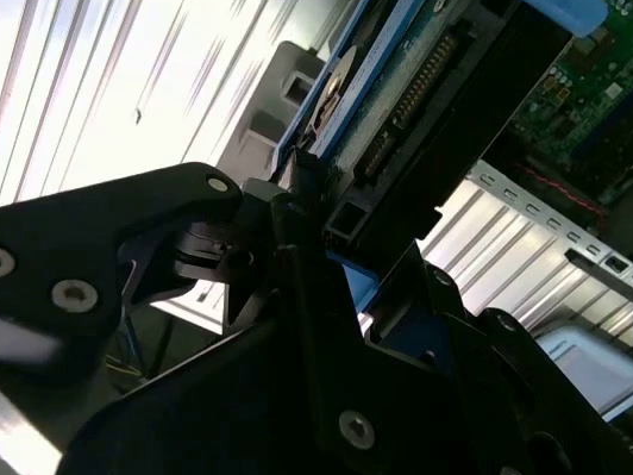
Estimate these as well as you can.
[request] Along the viewing direction, how far away is the disk @ (x=411, y=77)? Measure in inches.
[reply] Approximately 4.6 inches
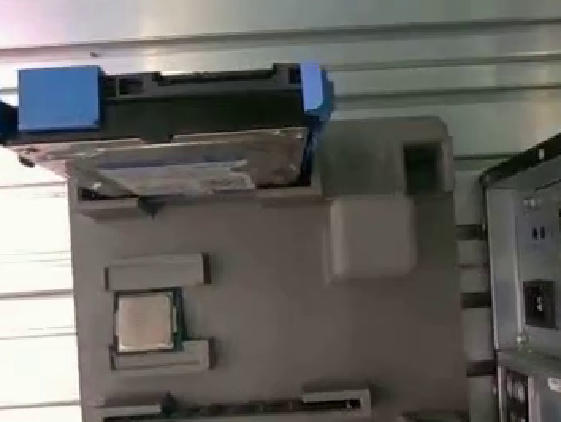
[request] Along the viewing direction, how far away is pixel (x=124, y=151)? Measure in inches.
[reply] Approximately 8.7 inches
